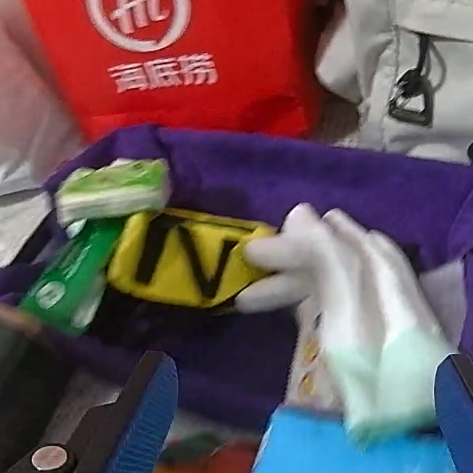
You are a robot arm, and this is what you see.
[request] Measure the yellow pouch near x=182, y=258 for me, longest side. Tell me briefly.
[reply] Roughly 3.8 inches.
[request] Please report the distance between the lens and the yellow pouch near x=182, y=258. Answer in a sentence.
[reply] The depth is 12.3 inches.
